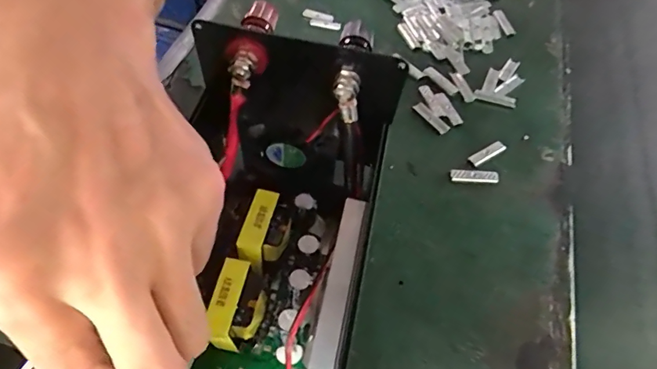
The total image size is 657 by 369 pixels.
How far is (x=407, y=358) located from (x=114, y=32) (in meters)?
0.192

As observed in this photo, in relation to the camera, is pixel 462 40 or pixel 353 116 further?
pixel 462 40

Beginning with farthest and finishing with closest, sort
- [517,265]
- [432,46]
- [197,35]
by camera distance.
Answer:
[432,46] > [517,265] > [197,35]

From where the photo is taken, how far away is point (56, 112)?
0.440 ft

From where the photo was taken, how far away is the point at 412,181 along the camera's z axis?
0.281 m

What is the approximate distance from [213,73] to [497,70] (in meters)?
0.231

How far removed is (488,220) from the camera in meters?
0.269

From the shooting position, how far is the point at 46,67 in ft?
0.460

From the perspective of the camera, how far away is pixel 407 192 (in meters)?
0.276

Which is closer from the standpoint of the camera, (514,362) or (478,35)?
(514,362)

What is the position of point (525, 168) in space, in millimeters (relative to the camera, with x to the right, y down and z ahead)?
(132, -11, 295)

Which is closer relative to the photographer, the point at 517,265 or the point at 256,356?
the point at 256,356

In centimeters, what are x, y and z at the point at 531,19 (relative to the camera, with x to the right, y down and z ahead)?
(18.2, -14.9, 39.7)

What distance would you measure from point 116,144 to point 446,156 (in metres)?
0.212

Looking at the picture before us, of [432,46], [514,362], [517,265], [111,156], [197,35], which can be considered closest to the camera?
[111,156]

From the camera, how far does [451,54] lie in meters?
0.348

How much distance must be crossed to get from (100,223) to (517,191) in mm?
245

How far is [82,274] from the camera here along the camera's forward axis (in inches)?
4.79

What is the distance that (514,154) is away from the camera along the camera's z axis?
0.990 ft

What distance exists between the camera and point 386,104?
0.659 ft

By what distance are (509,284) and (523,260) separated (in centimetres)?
1.8

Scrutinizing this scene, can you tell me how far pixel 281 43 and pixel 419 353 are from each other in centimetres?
16.4

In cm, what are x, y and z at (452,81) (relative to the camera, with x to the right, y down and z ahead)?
(9.4, -7.8, 33.5)
